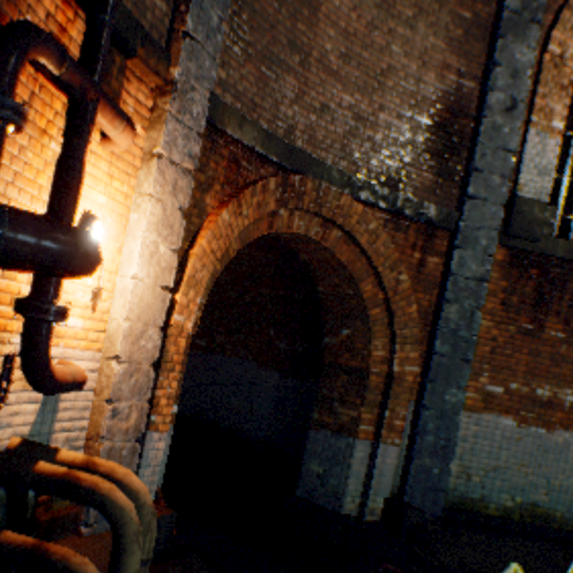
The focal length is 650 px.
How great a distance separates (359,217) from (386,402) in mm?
2647

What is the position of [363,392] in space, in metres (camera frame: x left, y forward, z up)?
(-1.02, 9.49, -1.53)

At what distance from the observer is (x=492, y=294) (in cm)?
1036

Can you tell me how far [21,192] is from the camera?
432 centimetres

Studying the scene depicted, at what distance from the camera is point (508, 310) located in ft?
34.2

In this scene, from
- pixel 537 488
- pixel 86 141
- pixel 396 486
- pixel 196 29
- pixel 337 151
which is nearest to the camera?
pixel 86 141

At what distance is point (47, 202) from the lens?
13.9 feet

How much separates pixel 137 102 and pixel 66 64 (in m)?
1.96

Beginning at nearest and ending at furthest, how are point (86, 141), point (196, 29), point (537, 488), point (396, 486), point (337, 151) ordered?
point (86, 141), point (196, 29), point (337, 151), point (396, 486), point (537, 488)

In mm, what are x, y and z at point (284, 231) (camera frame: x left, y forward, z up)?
(95, 8334, 672)

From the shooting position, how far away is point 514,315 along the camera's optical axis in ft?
34.3

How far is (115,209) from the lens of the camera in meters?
5.69

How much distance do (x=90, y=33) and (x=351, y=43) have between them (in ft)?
17.2

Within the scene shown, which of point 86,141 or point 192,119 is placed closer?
point 86,141

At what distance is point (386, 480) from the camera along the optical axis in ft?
31.2

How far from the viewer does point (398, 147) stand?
31.5 ft

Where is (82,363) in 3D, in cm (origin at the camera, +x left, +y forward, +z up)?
(183, 554, -69)

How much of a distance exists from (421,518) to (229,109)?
5.99m

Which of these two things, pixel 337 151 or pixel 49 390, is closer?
pixel 49 390

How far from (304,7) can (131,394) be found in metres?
5.14

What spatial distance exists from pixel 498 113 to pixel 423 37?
61.0 inches

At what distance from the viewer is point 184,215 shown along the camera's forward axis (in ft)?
22.2

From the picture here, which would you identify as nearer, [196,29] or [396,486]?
[196,29]
